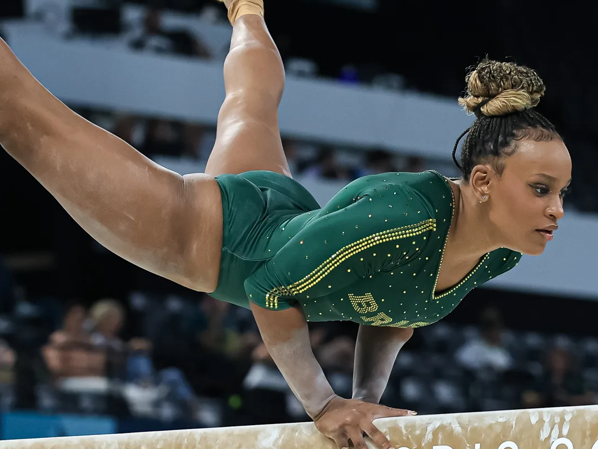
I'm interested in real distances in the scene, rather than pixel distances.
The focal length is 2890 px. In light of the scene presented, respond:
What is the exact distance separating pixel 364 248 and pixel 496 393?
48.1 feet

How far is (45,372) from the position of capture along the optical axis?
16383 millimetres

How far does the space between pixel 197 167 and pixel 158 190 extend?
1687 cm

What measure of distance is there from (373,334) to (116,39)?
1716 centimetres

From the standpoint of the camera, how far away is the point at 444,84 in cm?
2986

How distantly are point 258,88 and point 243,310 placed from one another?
43.0 feet

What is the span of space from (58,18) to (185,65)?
137cm

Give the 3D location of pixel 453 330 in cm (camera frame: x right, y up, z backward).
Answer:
(125, -86, -2342)

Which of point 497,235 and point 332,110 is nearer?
point 497,235

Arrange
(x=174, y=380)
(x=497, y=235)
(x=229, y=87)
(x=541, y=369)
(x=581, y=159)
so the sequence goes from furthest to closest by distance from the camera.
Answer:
(x=581, y=159) > (x=541, y=369) > (x=174, y=380) > (x=229, y=87) > (x=497, y=235)

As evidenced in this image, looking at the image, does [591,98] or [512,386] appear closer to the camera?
[512,386]

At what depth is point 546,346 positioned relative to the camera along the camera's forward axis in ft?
80.5

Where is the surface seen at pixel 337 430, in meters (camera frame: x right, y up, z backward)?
(0.08, -0.41, -5.78)

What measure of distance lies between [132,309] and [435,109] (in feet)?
23.9

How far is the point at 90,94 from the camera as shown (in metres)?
23.2

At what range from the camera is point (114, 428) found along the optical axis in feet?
51.7

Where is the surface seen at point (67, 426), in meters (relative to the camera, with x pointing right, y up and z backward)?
(-1.24, -1.08, -15.43)

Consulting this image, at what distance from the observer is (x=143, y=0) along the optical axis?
82.9 feet

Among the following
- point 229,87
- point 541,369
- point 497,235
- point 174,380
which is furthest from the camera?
point 541,369

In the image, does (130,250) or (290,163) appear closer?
(130,250)

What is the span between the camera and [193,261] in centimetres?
665

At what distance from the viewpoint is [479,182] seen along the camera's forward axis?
603 cm

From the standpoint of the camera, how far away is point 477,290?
92.8 ft
